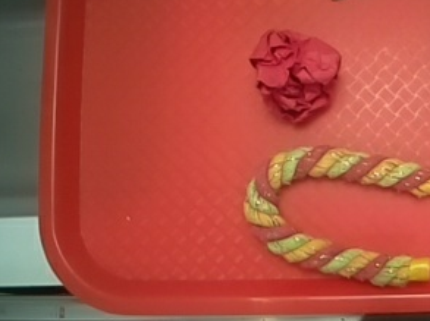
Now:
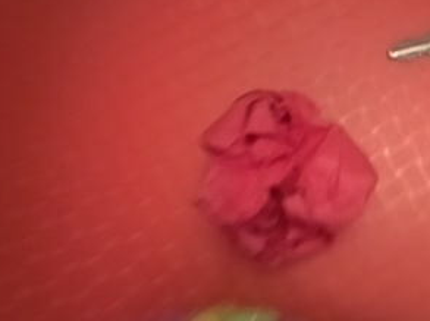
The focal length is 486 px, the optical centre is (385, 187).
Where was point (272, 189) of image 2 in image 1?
[290, 69]
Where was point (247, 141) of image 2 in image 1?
[271, 52]
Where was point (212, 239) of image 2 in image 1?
[268, 123]
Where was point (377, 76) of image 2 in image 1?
[330, 11]
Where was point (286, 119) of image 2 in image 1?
[287, 40]
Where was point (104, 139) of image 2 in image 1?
[197, 89]
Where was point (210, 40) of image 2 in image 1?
[235, 21]
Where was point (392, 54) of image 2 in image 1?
out of view
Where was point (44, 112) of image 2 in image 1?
[160, 85]
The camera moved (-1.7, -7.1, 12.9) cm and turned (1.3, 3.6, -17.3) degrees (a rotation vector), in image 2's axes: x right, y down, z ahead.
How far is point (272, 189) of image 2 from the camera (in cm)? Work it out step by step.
Match in image 1: (290, 69)
Lens distortion: small
Corrected for the turn = (290, 69) rotated by (-1.3, -3.6, 17.3) degrees = (297, 52)
Shift in y = 52 - 189 = -137 px
Pixels from centre = 52 - 187 = -135 px
Depth = (focal length · move down - pixels from centre · move ahead) / shift = (486 · (-7.1) - (-135) · 12.9) / (-137) = (-3450.6 - (-1741.5)) / (-137) = -1709.1 / (-137) = 12.5 cm
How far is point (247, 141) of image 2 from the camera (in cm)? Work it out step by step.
Match in image 1: (271, 52)
Lens distortion: small
Corrected for the turn = (271, 52) rotated by (-1.3, -3.6, 17.3) degrees = (284, 29)
Shift in y = 29 - 141 = -112 px
Pixels from centre = 29 - 187 = -158 px
Depth = (focal length · move down - pixels from centre · move ahead) / shift = (486 · (-7.1) - (-158) · 12.9) / (-112) = (-3450.6 - (-2038.2)) / (-112) = -1412.4 / (-112) = 12.6 cm
